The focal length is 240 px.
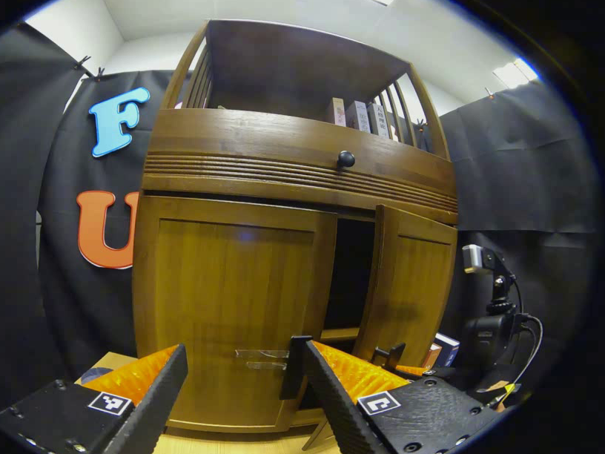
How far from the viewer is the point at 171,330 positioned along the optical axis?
0.26 meters

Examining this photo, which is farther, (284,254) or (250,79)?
(250,79)

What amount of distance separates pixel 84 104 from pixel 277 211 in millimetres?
983

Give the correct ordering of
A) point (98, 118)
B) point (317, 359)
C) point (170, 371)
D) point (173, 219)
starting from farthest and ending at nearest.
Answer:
point (98, 118)
point (173, 219)
point (317, 359)
point (170, 371)

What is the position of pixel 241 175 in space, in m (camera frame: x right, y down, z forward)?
(-0.074, -0.074, 0.284)

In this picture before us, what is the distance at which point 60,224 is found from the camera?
485mm

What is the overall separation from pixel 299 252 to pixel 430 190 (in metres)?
0.28

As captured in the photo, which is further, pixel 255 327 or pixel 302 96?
pixel 302 96

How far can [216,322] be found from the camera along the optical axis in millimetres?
278

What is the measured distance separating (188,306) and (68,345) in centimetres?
83.7

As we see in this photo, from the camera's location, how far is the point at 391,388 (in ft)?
0.25

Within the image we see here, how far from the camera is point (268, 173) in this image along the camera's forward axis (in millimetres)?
295

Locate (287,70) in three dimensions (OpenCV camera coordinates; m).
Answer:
(-0.012, -0.543, 0.578)

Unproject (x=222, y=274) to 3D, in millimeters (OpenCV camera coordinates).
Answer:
(-101, 69, 283)

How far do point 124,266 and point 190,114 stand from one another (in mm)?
623

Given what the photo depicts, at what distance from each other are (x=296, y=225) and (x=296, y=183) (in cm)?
6.3

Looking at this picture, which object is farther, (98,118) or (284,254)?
(98,118)

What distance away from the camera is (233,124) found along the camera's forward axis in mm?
280

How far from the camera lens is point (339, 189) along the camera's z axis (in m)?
0.32

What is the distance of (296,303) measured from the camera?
0.31 m

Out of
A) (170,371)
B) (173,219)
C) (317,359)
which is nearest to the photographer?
(170,371)

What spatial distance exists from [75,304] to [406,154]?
3.525ft

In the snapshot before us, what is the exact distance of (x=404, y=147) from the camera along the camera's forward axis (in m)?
0.37
